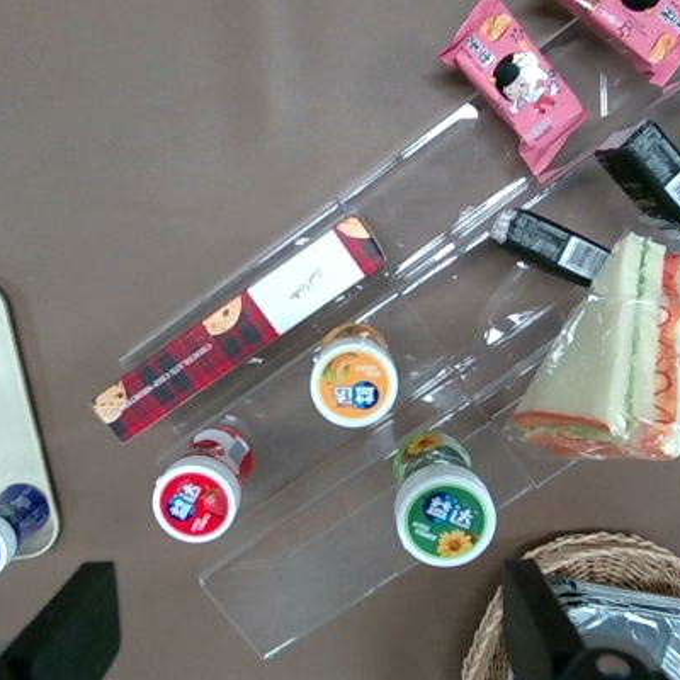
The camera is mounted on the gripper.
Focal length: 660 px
How far off is the plastic-wrapped triangular white-bread sandwich from the fingertips in each gripper direction?
a) 14.5 cm to the left / 2.0 cm down / 19.1 cm forward b) 14.5 cm to the left / 2.0 cm up / 19.1 cm forward c) 14.5 cm to the right / 2.0 cm up / 19.1 cm forward d) 14.5 cm to the right / 2.0 cm down / 19.1 cm forward
-> c
